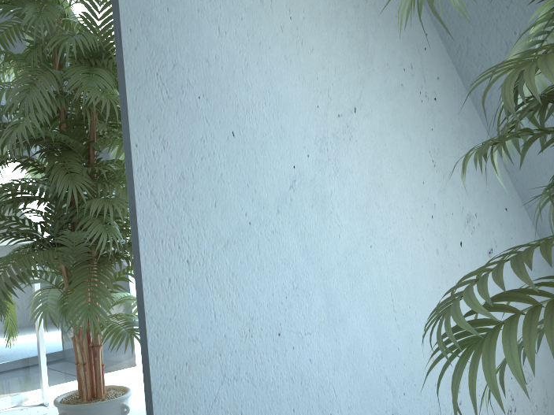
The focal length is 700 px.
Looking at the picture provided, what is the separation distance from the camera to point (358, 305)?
1.98 meters

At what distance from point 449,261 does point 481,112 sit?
547mm

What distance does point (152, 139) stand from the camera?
1569 mm

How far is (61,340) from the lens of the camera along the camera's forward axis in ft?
4.65

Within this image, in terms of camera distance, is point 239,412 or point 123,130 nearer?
point 123,130

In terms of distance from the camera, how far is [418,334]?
7.06 ft

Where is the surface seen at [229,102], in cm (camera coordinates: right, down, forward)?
(-12, -26, 172)

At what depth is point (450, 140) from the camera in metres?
2.32

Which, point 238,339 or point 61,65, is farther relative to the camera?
point 238,339

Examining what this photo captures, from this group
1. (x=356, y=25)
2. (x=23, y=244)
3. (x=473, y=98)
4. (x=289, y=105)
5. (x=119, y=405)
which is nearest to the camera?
(x=23, y=244)

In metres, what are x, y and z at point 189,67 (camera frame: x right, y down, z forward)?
(-0.21, -0.33, 1.65)

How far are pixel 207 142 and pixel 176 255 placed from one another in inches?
11.2

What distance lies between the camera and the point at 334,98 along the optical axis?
1970 mm

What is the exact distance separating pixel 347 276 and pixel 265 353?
357 millimetres

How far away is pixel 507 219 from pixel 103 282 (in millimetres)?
1589

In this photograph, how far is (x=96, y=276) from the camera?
147cm

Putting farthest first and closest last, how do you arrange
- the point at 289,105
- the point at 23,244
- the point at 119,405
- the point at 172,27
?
the point at 289,105, the point at 172,27, the point at 119,405, the point at 23,244

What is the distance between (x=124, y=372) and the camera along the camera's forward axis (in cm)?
150

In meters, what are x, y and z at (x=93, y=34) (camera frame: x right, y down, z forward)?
(-0.40, -0.37, 1.51)

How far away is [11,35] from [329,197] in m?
0.92

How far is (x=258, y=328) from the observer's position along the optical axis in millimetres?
1737

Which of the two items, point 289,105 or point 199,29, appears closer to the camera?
point 199,29

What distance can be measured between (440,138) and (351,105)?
422 mm
